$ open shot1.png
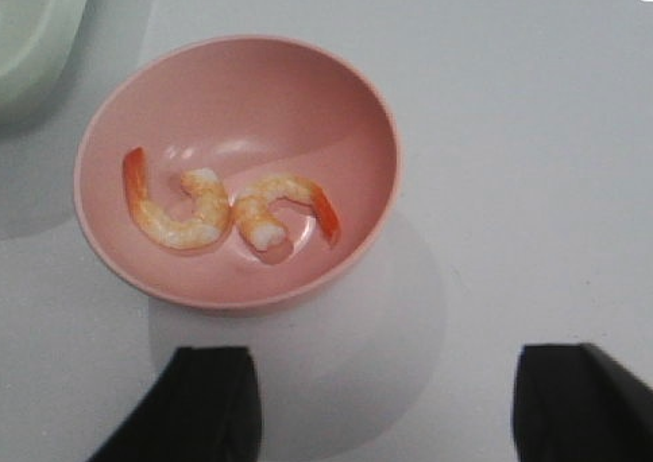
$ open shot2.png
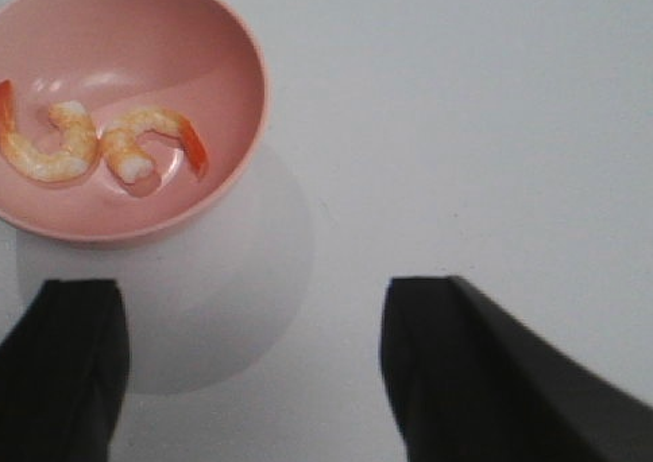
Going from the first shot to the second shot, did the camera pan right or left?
right
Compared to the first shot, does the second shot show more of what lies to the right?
yes
